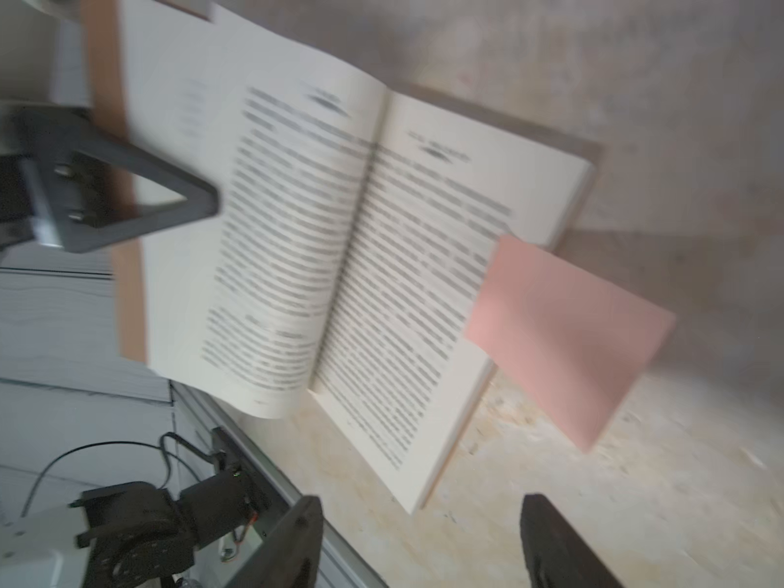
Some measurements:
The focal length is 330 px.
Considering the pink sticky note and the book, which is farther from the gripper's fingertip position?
book
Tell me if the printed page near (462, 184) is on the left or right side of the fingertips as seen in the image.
right
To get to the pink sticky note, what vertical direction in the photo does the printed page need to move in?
down
